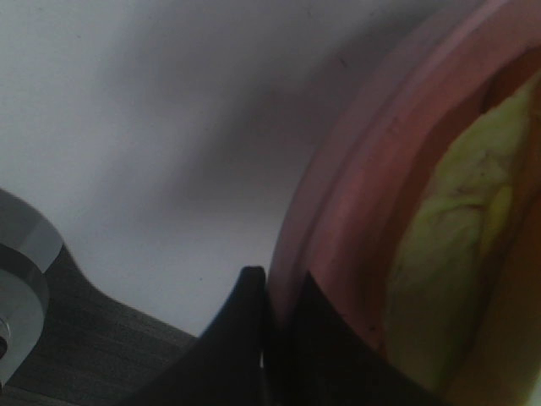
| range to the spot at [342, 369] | 6.9 cm. |
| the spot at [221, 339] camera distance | 7.9 cm. |
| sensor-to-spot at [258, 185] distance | 21.4 cm. |
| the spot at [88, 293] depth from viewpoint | 20.6 cm. |
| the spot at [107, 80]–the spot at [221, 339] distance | 13.4 cm. |
